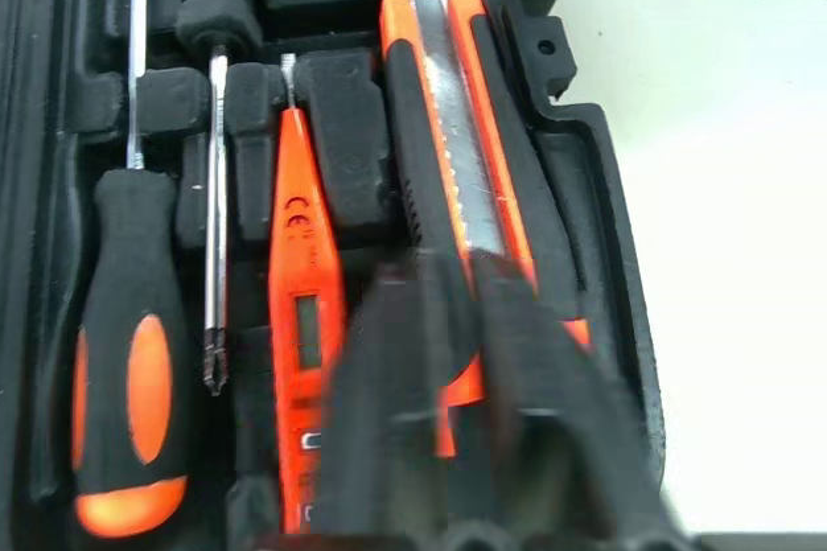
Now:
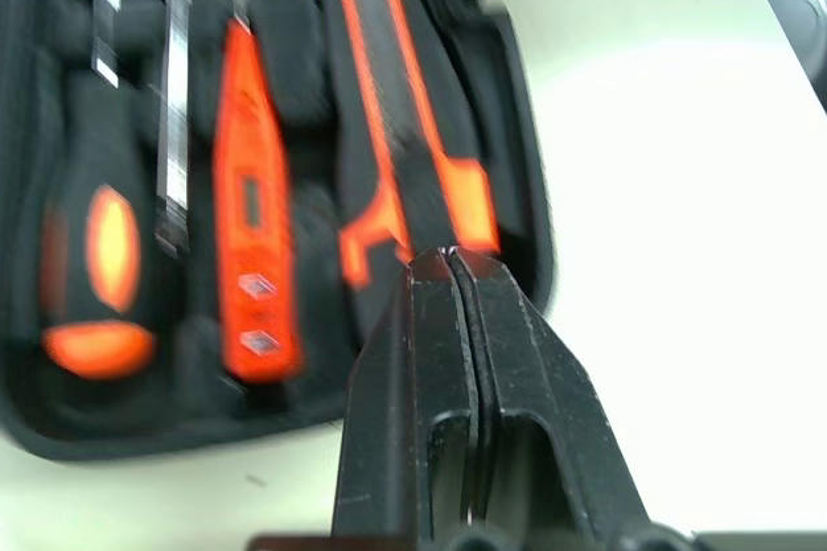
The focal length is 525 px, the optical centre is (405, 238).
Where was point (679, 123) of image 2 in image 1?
[779, 225]
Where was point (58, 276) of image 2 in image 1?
[85, 422]
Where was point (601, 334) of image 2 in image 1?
[695, 479]
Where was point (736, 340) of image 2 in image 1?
out of view
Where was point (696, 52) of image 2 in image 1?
[797, 139]
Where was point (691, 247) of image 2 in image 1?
[796, 376]
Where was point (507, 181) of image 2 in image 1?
[602, 313]
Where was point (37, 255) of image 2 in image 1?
[61, 392]
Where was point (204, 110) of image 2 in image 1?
[250, 210]
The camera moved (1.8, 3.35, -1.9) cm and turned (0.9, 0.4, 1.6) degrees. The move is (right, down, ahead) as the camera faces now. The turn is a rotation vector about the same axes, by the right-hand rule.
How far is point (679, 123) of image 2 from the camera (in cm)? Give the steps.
Match in image 1: (779, 225)
Lens distortion: small
Corrected for the turn = (779, 225) rotated by (-0.9, -0.4, -1.6) degrees = (773, 223)
Shift in y = 223 - 123 = 100 px
Pixels from centre = 223 - 238 = -15 px
Depth = (focal length · move down - pixels from centre · move ahead) / shift = (525 · 3.35 - (-15) · (-1.9)) / 100 = (1758.75 - 28.5) / 100 = 1730.25 / 100 = 17.3 cm
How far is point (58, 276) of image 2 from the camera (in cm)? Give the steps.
Match in image 1: (85, 422)
Lens distortion: small
Corrected for the turn = (85, 422) rotated by (-0.9, -0.4, -1.6) degrees = (84, 441)
Shift in y = 441 - 276 = 165 px
Pixels from centre = 441 - 238 = 203 px
Depth = (focal length · move down - pixels from centre · move ahead) / shift = (525 · 3.35 - 203 · (-1.9)) / 165 = (1758.75 - (-385.7)) / 165 = 2144.45 / 165 = 13.0 cm
